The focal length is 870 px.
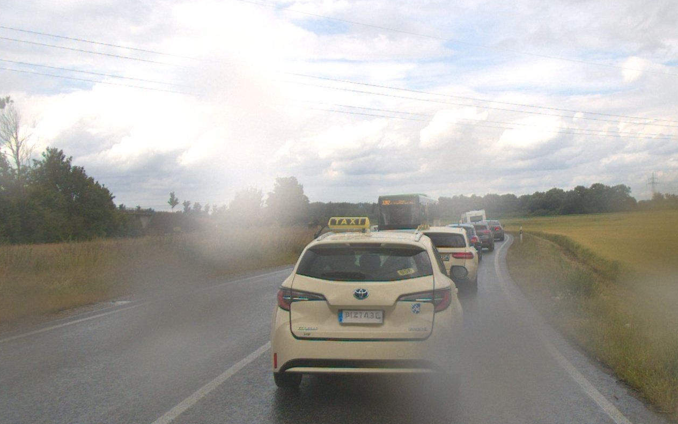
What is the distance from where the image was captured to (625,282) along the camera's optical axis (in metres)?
30.1

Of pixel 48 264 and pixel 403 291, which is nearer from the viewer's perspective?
pixel 403 291

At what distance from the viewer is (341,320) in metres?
7.16

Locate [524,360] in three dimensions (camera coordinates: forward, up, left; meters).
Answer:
(9.78, -1.62, -2.13)

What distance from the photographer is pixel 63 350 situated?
11.1 m

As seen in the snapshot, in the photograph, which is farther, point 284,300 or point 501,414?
point 284,300

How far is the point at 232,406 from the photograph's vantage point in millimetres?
7369

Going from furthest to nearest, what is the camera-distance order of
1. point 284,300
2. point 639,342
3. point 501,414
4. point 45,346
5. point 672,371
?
1. point 45,346
2. point 639,342
3. point 672,371
4. point 284,300
5. point 501,414

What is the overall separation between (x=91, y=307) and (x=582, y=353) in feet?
33.1

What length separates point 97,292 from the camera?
21.0 m

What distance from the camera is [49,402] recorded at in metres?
7.87

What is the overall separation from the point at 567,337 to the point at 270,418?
582 cm

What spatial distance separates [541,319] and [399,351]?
24.5 feet

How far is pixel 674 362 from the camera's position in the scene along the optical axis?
8.20 meters

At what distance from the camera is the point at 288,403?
7476 millimetres

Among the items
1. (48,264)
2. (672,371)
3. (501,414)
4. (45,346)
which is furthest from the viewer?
(48,264)

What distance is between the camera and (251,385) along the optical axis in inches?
329

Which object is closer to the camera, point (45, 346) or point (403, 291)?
point (403, 291)

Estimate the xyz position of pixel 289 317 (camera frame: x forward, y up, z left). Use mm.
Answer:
(7282, -840, 407)

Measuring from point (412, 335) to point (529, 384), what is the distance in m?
1.87

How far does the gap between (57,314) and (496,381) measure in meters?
9.53

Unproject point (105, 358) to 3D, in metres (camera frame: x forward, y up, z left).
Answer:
(10.44, -1.64, 2.73)

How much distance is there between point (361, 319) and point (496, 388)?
1859mm
